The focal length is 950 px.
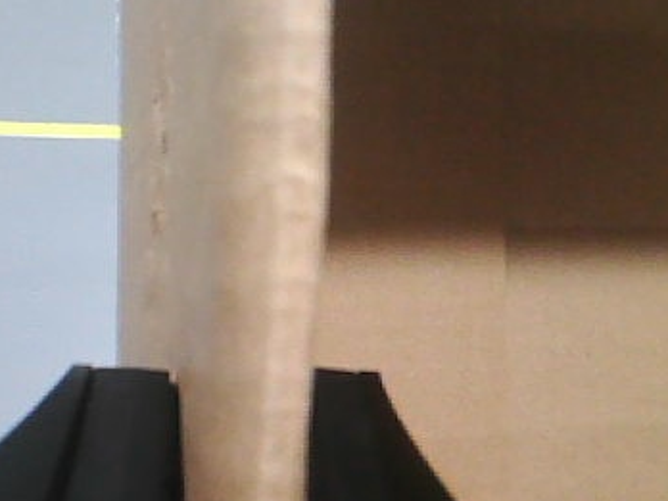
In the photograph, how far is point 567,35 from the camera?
35.8cm

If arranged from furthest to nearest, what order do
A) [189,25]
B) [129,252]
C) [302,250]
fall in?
[129,252] → [189,25] → [302,250]

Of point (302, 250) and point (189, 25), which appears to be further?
point (189, 25)

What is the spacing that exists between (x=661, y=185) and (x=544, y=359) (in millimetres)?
77

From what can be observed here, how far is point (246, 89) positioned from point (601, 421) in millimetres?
292

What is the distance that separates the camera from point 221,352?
94 mm

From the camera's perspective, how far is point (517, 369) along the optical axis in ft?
1.170

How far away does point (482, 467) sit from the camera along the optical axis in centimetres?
34.8

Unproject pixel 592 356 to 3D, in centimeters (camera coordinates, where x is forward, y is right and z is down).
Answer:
(35.7, 9.1, 3.7)

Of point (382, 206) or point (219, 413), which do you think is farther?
point (382, 206)

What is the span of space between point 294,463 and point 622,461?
11.89 inches

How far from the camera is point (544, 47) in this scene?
355 millimetres

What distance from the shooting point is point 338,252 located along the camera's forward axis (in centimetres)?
34.1

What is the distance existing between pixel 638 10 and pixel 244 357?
1.066 ft

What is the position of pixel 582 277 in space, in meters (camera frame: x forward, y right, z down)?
(0.352, 0.087, 0.009)

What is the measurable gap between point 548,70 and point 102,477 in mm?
296

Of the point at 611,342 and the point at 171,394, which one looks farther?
the point at 611,342

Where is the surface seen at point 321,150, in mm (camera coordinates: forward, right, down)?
(91, -1, -10)

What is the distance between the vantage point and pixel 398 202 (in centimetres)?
33.8

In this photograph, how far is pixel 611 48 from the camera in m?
0.367

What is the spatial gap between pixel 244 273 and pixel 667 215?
30.7 cm

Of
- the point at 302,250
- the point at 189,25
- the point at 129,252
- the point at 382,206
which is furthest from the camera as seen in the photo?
the point at 382,206

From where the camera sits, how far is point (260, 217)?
9.1 centimetres
